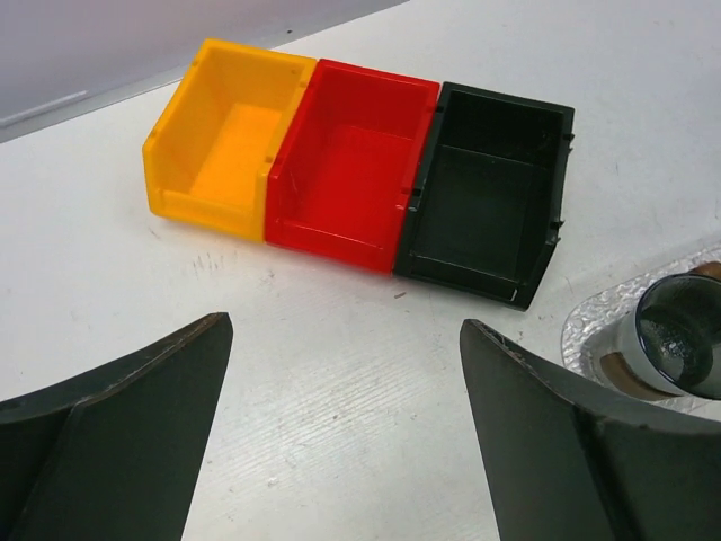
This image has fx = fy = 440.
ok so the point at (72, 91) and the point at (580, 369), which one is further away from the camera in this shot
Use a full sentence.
Ranking the point at (72, 91) and the point at (580, 369) by depth, the farther comes out as the point at (72, 91).

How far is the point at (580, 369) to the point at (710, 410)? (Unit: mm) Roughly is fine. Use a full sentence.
Between the point at (580, 369) and the point at (710, 410), the distance is 107 mm.

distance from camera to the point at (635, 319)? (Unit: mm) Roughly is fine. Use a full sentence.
From the lens, the point at (635, 319) is about 283 mm away.

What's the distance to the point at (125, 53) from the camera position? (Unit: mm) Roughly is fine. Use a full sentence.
The point at (125, 53) appears at a camera distance of 520 mm.

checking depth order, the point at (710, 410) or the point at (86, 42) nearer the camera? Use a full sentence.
Weighing the point at (710, 410) against the point at (86, 42) for camera distance, the nearer is the point at (710, 410).

